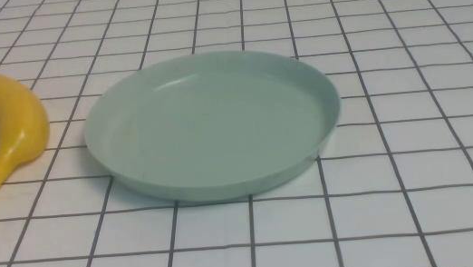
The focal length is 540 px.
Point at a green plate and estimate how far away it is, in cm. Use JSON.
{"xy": [215, 125], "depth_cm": 41.4}
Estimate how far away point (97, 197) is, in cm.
36.1
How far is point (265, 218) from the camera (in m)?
0.335
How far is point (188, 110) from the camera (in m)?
0.434
